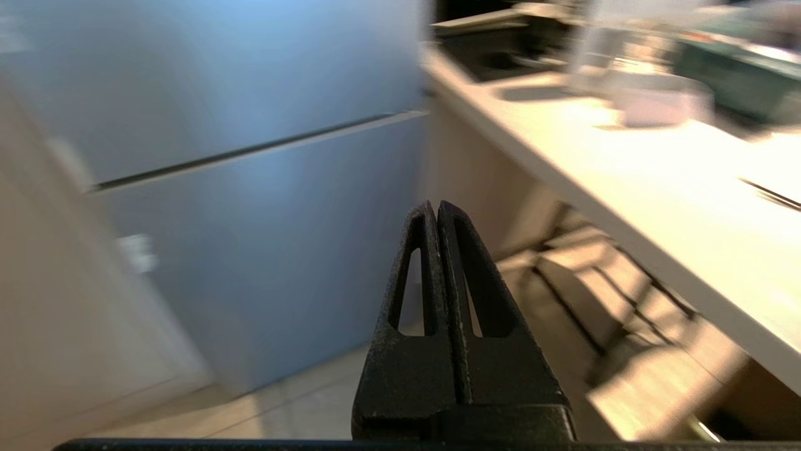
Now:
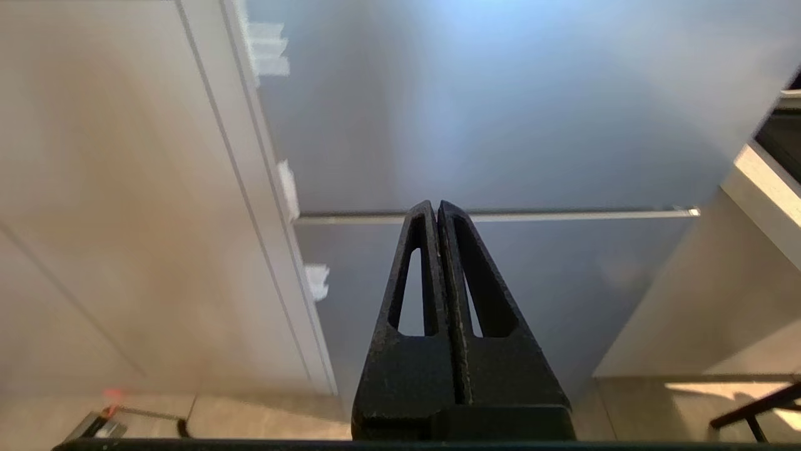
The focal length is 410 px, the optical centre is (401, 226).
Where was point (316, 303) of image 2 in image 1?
[149, 275]
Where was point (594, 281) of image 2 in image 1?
[378, 187]
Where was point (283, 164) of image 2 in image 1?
[55, 140]
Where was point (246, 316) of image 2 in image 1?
[84, 325]
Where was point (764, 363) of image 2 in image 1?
[538, 229]
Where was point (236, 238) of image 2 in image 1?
[41, 240]
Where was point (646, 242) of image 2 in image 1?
[400, 144]
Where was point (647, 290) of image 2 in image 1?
[421, 184]
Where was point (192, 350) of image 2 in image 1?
[31, 389]
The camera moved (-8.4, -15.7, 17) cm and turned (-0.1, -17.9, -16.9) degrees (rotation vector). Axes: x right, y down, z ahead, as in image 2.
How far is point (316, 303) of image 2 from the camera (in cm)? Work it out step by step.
Same point in image 1: (149, 275)
Lens distortion: small
Without the rotation = (149, 275) rotated by (0.1, 17.9, 16.9) degrees = (297, 220)
Parallax in y = 220 - 303 = -83 px
Pixels from centre = 220 - 226 = -6 px
Depth = (focal length × move down - pixels from centre × move ahead) / parallax = (410 × (-15.7) - (-6) × 17) / (-83) = (-6437 - (-102)) / (-83) = -6335 / (-83) = 76.3 cm
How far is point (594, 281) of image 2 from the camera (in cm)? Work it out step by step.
Same point in image 1: (378, 187)
Lens distortion: small
Without the rotation = (378, 187) rotated by (0.1, 17.9, 16.9) degrees = (520, 199)
Parallax in y = 199 - 281 = -82 px
Pixels from centre = 199 - 226 = -27 px
Depth = (focal length × move down - pixels from centre × move ahead) / parallax = (410 × (-15.7) - (-27) × 17) / (-82) = (-6437 - (-459)) / (-82) = -5978 / (-82) = 72.9 cm
